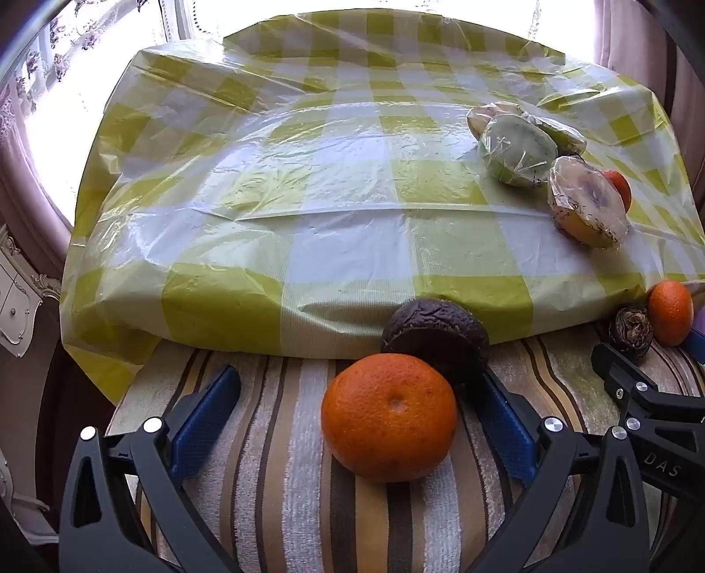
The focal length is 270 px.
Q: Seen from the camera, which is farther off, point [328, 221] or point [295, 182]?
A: point [295, 182]
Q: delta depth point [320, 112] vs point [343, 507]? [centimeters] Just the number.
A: 20.7
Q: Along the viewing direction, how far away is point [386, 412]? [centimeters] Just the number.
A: 6.6
